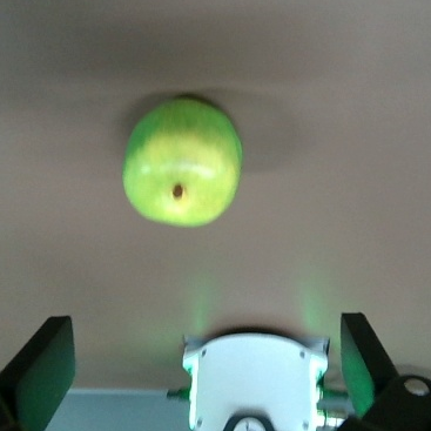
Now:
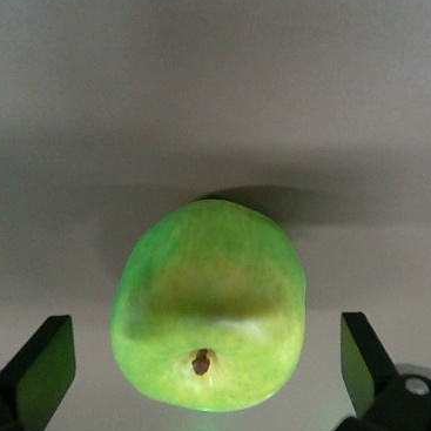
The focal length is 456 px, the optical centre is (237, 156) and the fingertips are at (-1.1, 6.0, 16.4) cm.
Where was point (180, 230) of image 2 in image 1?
[158, 116]
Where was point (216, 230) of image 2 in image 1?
[180, 115]
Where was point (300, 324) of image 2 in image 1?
[233, 166]
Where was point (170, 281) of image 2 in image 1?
[154, 145]
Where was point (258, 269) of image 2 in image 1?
[206, 135]
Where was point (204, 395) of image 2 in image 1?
[181, 211]
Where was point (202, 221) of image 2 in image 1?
[171, 110]
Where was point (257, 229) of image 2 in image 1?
[206, 113]
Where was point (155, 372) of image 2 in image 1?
[151, 200]
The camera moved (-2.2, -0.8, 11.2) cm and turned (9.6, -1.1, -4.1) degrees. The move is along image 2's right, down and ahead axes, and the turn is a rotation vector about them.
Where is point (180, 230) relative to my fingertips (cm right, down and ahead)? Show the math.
In image 1: (158, 116)
Lens distortion: small
With the camera's turn undone = (158, 116) rotated by (-9.6, 1.1, 4.1) degrees = (167, 187)
Shift in y = 187 - 230 = -43 px
Pixels from centre = 187 - 156 = 31 px
Depth = (focal length * move down - pixels from centre * move ahead) / shift = (456 * (-0.8) - 31 * 11.2) / (-43) = (-364.8 - 347.2) / (-43) = -712 / (-43) = 16.6 cm
Right of the camera = (x - centre x) * depth / focal length = (180 - 237) * 16.6 / 456 = -2.1 cm
Down from the camera = (y - centre y) * depth / focal length = (230 - 156) * 16.6 / 456 = 2.7 cm
Offset = (right, down, depth) - fingertips = (-2.1, 2.7, 16.6) - (-1.1, 6.0, 16.4) = (-1.0, -3.3, 0.2) cm
Would the fingertips close on that exact spot? no
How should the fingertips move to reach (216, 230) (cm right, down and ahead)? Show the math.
In image 1: (180, 115)
Lens distortion: small
With the camera's turn undone = (180, 115) rotated by (-9.6, 1.1, 4.1) degrees = (189, 188)
Shift in y = 188 - 230 = -42 px
Pixels from centre = 188 - 156 = 32 px
Depth = (focal length * move down - pixels from centre * move ahead) / shift = (456 * (-0.8) - 32 * 11.2) / (-42) = (-364.8 - 358.4) / (-42) = -723.2 / (-42) = 17.2 cm
Right of the camera = (x - centre x) * depth / focal length = (216 - 237) * 17.2 / 456 = -0.8 cm
Down from the camera = (y - centre y) * depth / focal length = (230 - 156) * 17.2 / 456 = 2.8 cm
Offset = (right, down, depth) - fingertips = (-0.8, 2.8, 17.2) - (-1.1, 6.0, 16.4) = (0.3, -3.2, 0.8) cm
Would the fingertips close on that exact spot? no
